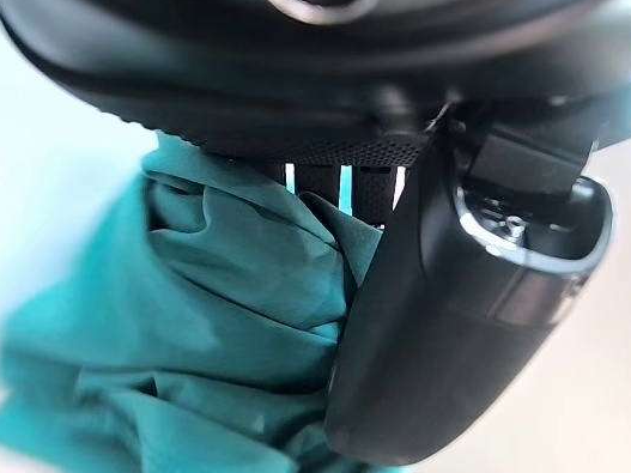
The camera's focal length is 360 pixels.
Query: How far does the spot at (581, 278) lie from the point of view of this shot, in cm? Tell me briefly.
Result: Maybe 5.6 centimeters.
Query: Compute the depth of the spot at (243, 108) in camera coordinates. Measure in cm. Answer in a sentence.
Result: Its depth is about 6.5 centimeters.
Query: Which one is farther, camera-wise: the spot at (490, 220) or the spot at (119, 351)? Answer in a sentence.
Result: The spot at (119, 351), it's more distant.
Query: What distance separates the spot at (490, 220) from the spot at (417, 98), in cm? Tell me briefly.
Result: roughly 2.4 centimeters
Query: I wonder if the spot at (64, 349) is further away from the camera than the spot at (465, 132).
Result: yes
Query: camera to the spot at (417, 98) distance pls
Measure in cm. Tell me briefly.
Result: Depth: 6.0 centimeters.
